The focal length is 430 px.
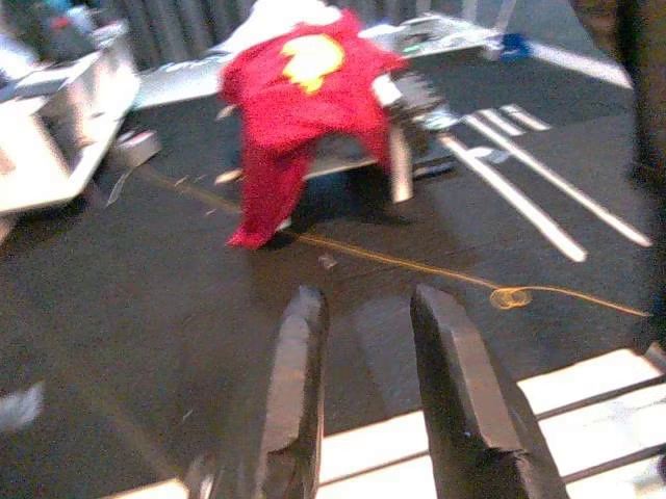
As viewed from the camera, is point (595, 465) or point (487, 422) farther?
point (595, 465)

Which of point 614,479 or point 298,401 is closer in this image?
point 298,401

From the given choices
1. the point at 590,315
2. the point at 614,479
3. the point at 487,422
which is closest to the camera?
the point at 487,422

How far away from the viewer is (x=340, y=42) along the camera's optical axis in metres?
1.253

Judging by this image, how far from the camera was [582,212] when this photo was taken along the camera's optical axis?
125.5 centimetres

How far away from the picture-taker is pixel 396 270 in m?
1.159

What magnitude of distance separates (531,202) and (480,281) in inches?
15.92

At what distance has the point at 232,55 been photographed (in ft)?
4.925

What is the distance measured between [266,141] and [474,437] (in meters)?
1.037

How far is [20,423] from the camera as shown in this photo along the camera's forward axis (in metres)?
0.924

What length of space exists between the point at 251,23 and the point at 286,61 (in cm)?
41.2

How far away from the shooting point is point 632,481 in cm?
74.9

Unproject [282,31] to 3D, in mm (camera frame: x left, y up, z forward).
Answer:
(179, 712, 1377)

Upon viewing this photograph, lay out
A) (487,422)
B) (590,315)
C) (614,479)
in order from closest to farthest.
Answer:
(487,422) → (614,479) → (590,315)

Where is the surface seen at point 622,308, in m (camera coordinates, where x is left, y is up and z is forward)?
(-0.662, -0.136, 0.977)

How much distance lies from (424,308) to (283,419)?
42 millimetres

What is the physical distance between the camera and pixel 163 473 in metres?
0.815

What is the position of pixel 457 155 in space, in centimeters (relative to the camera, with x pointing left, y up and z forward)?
(-45.6, 35.7, 160.4)

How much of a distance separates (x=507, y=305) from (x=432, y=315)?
102.4 centimetres

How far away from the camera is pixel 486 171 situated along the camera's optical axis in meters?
1.494

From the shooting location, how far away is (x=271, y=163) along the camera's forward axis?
106.9 cm

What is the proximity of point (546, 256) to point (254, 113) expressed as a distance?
2.811 feet
